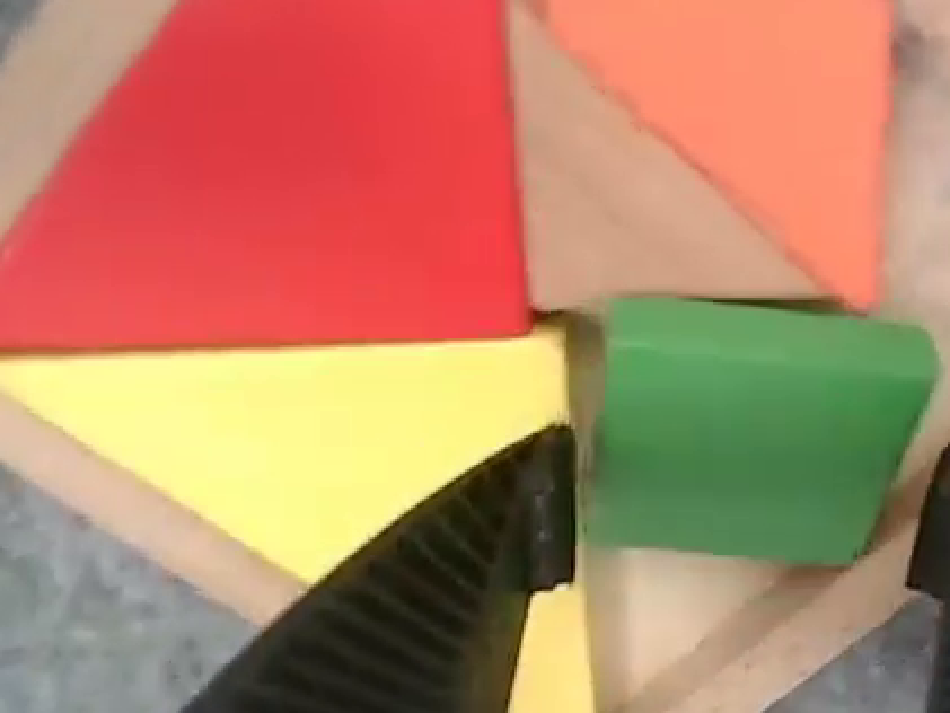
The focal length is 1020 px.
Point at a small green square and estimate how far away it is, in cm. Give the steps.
Location: (759, 425)
Opposite edges: (600, 417), (906, 448)
Apparent size = sqrt((906 - 600)^2 + (448 - 417)^2) = 308 px
True size: about 3.7 cm
Distance from the camera = focal length * true size / apparent size = 1020 * 3.7 / 308 = 12.3 cm
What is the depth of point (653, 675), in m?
0.152
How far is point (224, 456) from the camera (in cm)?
13.2
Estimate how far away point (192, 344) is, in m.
0.126
